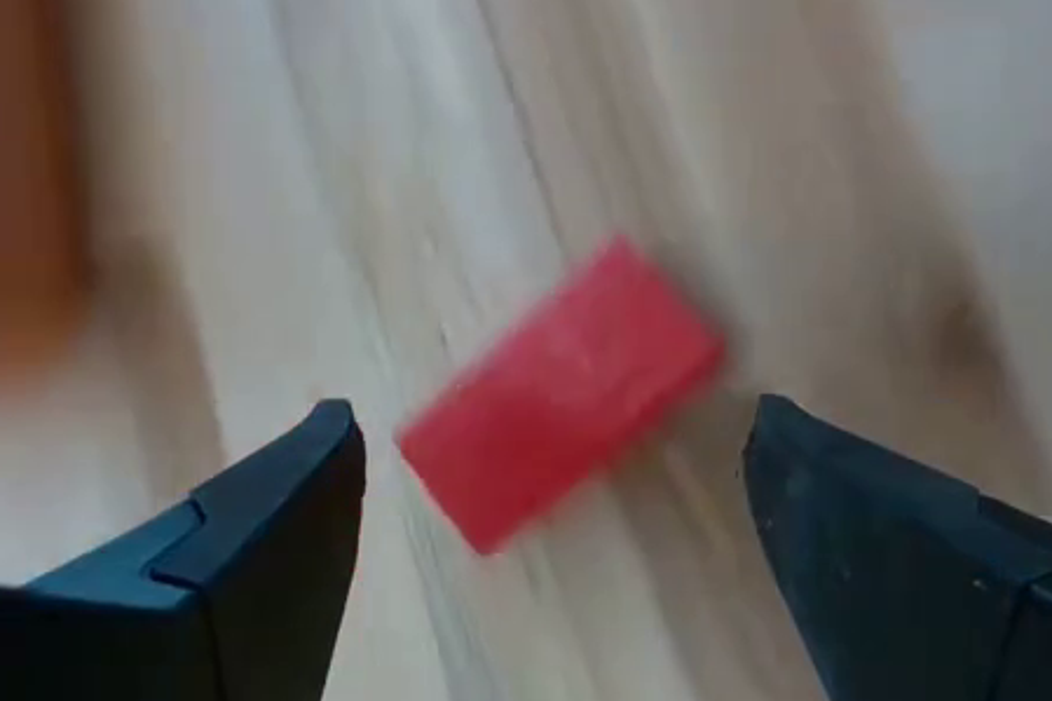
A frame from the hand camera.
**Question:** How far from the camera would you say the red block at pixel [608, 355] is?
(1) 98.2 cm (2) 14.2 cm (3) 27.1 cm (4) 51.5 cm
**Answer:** 2

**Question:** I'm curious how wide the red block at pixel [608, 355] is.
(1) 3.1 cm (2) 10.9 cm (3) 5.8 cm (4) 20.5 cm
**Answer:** 1

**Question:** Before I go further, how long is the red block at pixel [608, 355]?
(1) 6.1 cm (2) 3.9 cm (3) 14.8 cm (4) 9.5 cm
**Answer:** 1

